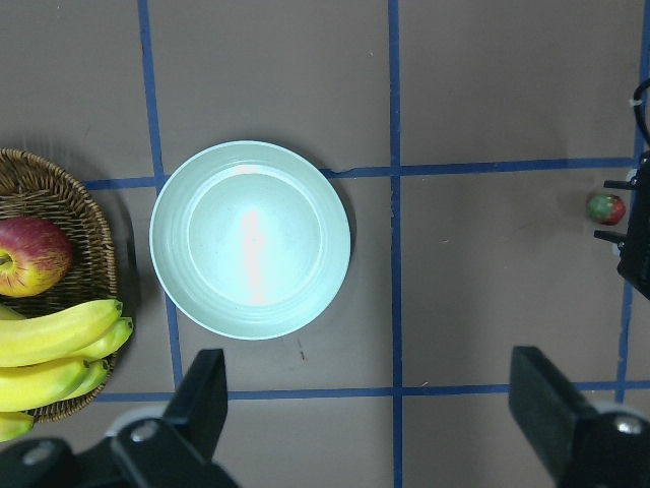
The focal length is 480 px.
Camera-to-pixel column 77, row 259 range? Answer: approx. 19.2in
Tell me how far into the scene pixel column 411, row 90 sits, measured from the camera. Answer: approx. 18.1in
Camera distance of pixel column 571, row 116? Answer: approx. 18.2in
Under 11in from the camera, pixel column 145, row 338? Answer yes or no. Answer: no
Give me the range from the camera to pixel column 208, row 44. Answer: approx. 18.0in
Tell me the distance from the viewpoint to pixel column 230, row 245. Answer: approx. 19.1in
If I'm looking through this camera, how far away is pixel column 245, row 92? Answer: approx. 18.3in
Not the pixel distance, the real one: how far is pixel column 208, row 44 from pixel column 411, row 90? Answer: approx. 7.9in
